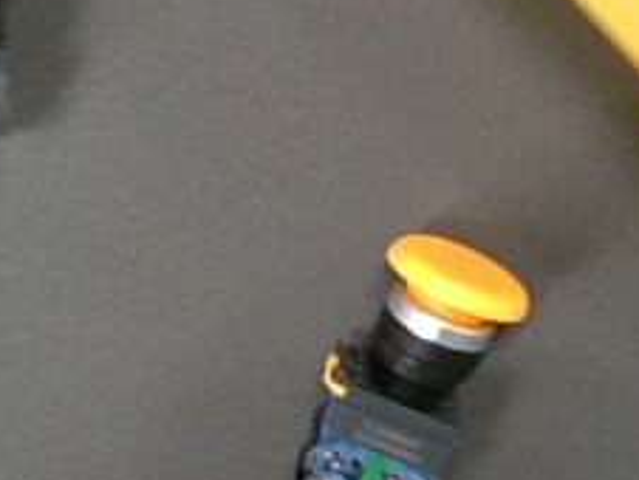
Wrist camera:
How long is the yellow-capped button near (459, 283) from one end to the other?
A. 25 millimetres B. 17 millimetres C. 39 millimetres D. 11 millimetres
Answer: C
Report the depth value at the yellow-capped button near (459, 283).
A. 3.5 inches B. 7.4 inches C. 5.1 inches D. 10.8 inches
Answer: D
